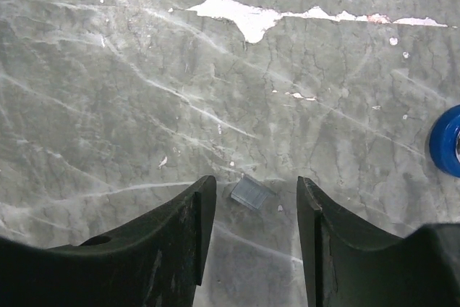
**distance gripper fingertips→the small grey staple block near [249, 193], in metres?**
roughly 0.009 m

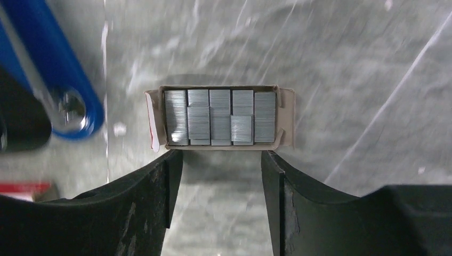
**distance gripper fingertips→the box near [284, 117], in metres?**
roughly 0.047 m

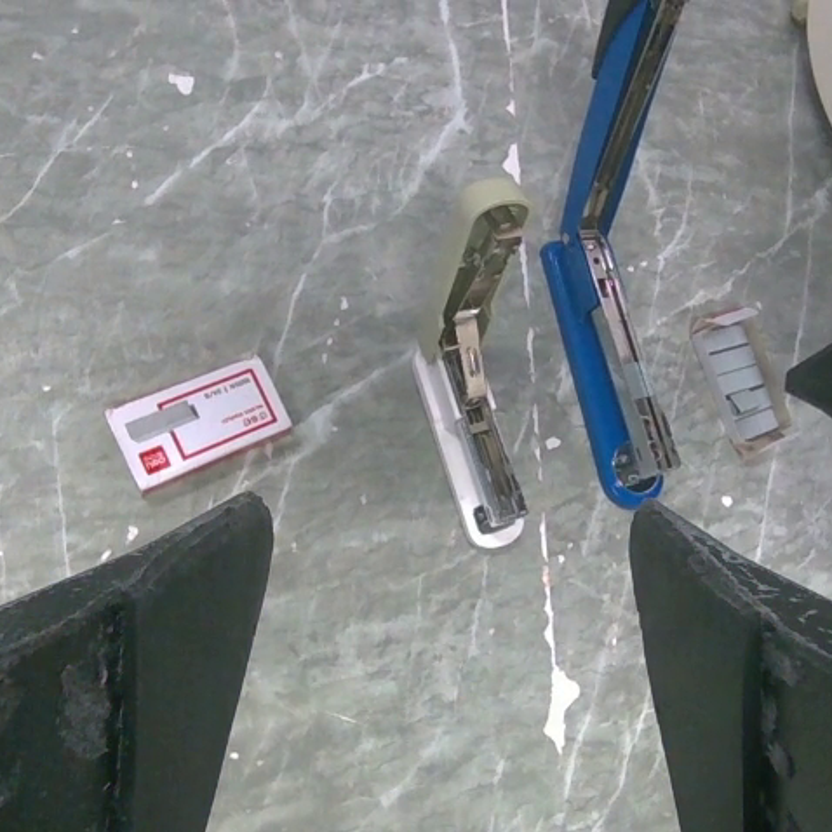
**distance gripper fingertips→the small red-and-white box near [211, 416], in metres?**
roughly 0.207 m

